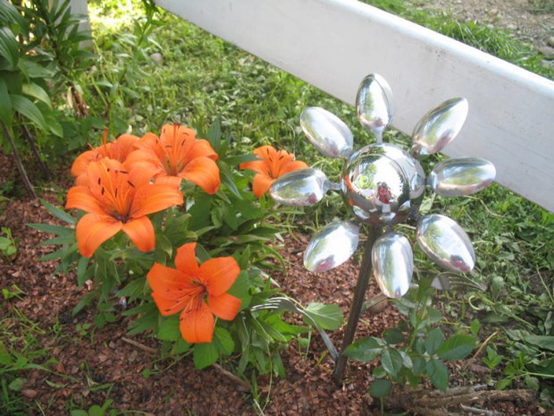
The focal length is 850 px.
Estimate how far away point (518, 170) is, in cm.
126.7
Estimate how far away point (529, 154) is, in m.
1.246
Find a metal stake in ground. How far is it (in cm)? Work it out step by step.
Pixel: (356, 302)
Opposite edges: (336, 383), (375, 227)
Size in the image = √((375 - 336)² + (383 - 227)²) = 161 px
Physical size ≈ 20.9 cm
Distance from the camera = focal length × physical size / size in the image = 850 × 20.9 / 161 = 110.3 cm
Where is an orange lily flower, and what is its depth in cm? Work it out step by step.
Pixel: (118, 205)
Opposite edges: (65, 207), (182, 193)
Size in the image = √((182 - 65)² + (207 - 193)²) = 118 px
Physical size ≈ 13.9 cm
Distance from the camera = focal length × physical size / size in the image = 850 × 13.9 / 118 = 100.1 cm
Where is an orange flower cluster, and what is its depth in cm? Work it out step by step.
Pixel: (134, 185)
Opposite edges: (76, 226), (207, 142)
Size in the image = √((207 - 76)² + (226 - 142)²) = 156 px
Physical size ≈ 18.7 cm
Distance from the camera = focal length × physical size / size in the image = 850 × 18.7 / 156 = 101.9 cm
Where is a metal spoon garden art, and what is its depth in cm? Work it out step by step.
Pixel: (385, 193)
Opposite edges: (341, 377), (385, 80)
Size in the image = √((385 - 341)² + (377 - 80)²) = 300 px
Physical size ≈ 34.6 cm
Distance from the camera = focal length × physical size / size in the image = 850 × 34.6 / 300 = 98.0 cm
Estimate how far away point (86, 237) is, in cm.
96.9
